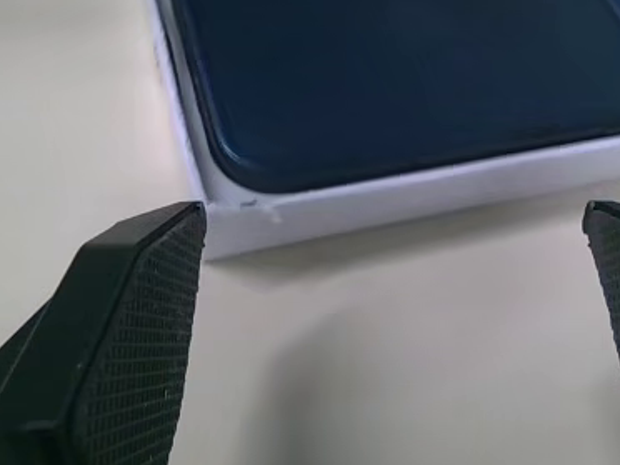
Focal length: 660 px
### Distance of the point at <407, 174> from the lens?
143mm

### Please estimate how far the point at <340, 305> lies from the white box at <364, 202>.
24mm

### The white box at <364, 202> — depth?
143mm

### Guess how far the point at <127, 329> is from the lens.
71mm

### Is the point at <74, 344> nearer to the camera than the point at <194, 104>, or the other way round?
the point at <74, 344>

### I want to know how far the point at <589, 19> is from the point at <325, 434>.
134mm

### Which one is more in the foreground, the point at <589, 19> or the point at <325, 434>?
the point at <325, 434>

